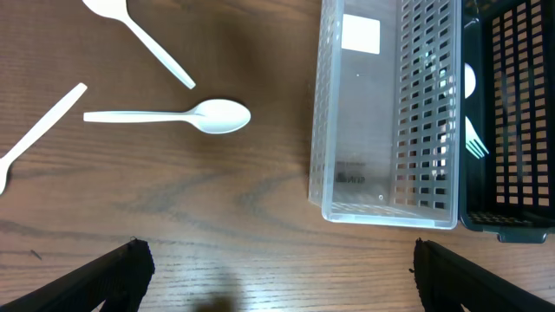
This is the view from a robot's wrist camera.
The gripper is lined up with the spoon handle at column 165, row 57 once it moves 12 centimetres left and 4 centimetres up.
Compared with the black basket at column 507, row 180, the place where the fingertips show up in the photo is lower.
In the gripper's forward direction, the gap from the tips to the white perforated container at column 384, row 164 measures 23 centimetres.
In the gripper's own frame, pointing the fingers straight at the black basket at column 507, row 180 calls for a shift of 27 centimetres right and 10 centimetres down.
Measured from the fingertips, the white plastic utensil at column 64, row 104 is 30 centimetres away.
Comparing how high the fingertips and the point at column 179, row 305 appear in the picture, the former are higher.
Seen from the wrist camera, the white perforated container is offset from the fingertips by 13 centimetres right.
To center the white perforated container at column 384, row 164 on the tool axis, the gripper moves 13 centimetres right and 9 centimetres down.
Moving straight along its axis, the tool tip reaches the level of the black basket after 22 centimetres.
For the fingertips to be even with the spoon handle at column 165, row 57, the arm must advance 25 centimetres.
